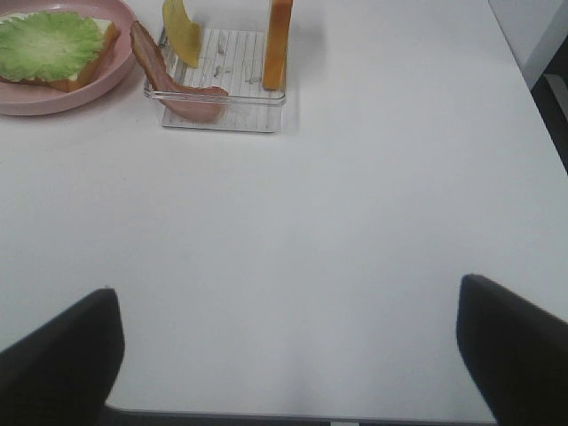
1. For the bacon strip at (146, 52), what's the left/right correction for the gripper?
Left 11.9 cm
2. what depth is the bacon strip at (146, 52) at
41.0 cm
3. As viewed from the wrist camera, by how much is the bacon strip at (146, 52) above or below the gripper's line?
Up 4.9 cm
